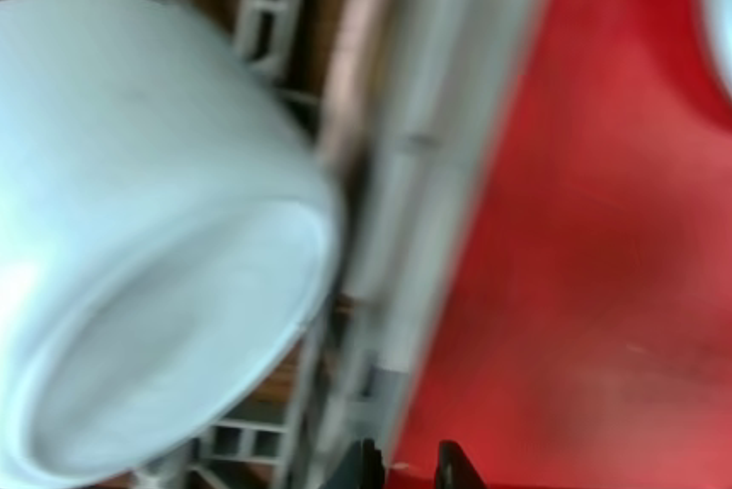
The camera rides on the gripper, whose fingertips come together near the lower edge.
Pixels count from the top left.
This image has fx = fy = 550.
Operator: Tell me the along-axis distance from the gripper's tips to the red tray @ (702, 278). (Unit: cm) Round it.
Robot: 18
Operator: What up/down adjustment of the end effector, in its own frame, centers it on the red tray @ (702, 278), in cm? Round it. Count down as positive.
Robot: 5
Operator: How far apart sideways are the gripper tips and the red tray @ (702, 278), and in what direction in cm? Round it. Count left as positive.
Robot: -15
